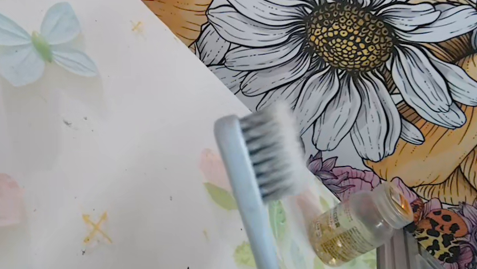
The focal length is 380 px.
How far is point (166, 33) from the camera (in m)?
0.47
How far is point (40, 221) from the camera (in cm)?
24.9
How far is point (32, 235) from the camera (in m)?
0.24
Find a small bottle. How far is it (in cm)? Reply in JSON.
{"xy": [365, 219], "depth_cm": 37.2}
